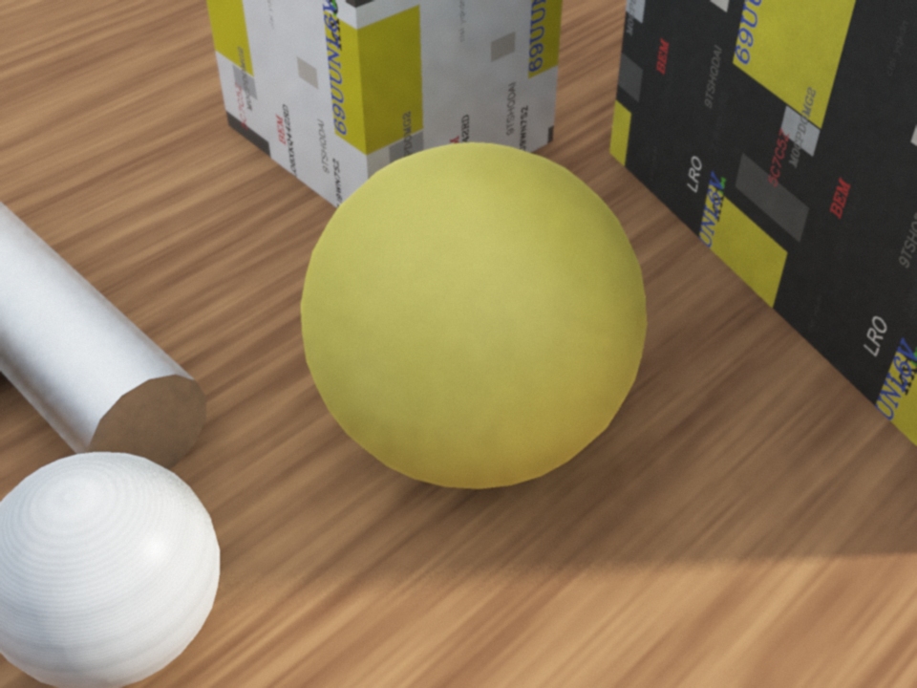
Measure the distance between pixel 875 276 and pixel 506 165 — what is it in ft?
0.286

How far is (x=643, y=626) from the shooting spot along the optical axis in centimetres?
19.8

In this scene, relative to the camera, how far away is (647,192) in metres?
0.295

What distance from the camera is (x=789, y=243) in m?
0.246

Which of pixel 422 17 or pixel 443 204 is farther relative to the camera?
pixel 422 17

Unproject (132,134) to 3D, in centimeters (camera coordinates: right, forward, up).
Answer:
(-9.6, 31.7, 6.2)

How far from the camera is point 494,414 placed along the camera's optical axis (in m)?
0.181

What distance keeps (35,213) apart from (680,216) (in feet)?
0.567

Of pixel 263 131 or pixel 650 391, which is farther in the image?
pixel 263 131

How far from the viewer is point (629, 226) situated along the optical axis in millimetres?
284

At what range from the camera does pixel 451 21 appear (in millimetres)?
259

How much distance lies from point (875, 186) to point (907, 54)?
0.092 ft

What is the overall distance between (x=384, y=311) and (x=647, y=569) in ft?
0.243

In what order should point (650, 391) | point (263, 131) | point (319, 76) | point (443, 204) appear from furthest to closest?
point (263, 131), point (319, 76), point (650, 391), point (443, 204)

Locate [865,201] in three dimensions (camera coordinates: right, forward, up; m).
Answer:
(0.083, 0.219, 0.029)

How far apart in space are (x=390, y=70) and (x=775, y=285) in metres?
0.105

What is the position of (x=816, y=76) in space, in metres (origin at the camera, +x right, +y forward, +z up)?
(0.074, 0.221, 0.055)

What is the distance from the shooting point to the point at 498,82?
0.282 m

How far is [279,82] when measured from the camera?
281mm

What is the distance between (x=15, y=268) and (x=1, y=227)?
18 millimetres

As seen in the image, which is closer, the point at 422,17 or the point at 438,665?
the point at 438,665

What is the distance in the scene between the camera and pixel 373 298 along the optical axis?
0.181m

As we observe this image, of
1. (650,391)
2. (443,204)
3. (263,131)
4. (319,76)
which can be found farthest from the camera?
(263,131)
